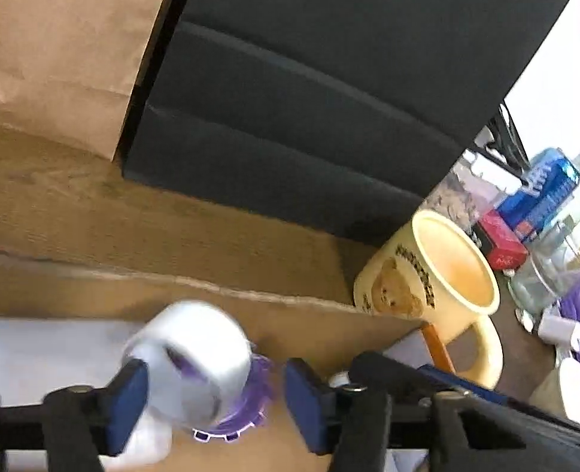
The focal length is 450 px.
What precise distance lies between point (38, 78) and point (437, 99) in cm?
29.1

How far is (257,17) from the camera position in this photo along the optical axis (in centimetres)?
25.3

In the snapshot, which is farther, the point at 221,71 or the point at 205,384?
the point at 221,71

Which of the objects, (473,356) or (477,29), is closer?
(477,29)

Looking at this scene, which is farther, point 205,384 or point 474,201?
point 474,201

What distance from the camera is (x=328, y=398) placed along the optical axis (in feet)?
0.36

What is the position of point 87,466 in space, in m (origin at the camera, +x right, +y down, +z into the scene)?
(-0.033, 0.039, 0.062)

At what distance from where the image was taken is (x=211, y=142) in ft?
1.01

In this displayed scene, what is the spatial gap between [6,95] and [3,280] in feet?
0.60

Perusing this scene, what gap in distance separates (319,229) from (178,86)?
177 millimetres

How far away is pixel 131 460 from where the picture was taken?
0.530 ft

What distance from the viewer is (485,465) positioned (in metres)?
0.07

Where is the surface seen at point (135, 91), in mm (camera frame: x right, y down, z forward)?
(-109, -107, 300)

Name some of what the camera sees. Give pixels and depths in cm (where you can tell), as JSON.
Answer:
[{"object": "purple gear-like cap", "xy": [250, 402]}, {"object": "cardboard box", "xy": [70, 290], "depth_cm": 17.0}]

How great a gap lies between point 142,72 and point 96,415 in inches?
10.22

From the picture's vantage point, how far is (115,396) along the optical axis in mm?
100

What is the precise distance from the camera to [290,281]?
330mm

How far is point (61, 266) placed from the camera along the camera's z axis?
0.527 feet
